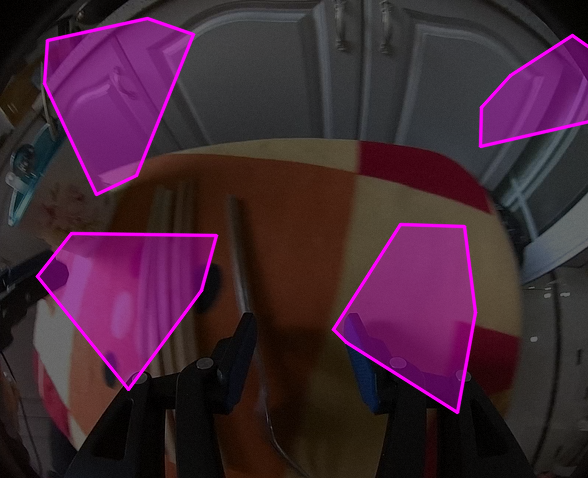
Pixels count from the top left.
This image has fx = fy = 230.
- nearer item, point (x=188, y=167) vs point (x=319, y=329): Point (x=319, y=329).
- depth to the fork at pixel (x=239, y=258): 154 mm.
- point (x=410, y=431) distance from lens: 38 mm.
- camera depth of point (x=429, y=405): 54 mm.
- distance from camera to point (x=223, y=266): 155 mm.
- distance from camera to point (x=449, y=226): 144 mm.
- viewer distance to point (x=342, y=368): 115 mm.
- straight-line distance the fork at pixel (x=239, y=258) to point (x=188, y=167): 127 mm.
